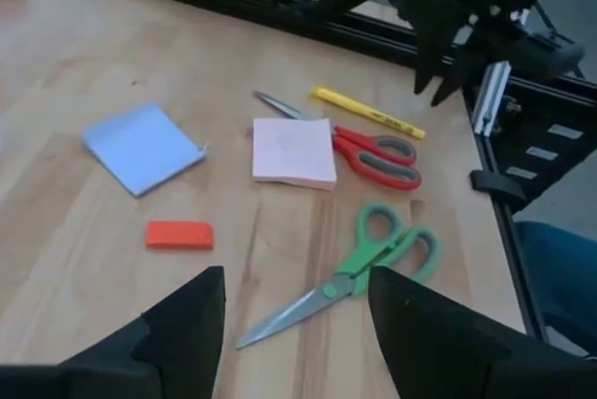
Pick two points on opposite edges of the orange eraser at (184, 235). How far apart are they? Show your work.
Physical span ≈ 5.0 cm
Opposite edges: (145, 235), (213, 235)
Span in the image = 213 - 145 = 68 px
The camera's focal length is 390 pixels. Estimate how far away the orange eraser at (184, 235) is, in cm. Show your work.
Depth = focal length × physical span / span in the image = 390 × 5.0 / 68 = 28.7 cm
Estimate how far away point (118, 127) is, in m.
0.34
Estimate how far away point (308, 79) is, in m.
0.47
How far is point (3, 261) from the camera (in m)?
0.26
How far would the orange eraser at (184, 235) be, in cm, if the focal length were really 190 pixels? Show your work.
Depth = focal length × physical span / span in the image = 190 × 5.0 / 68 = 14.0 cm
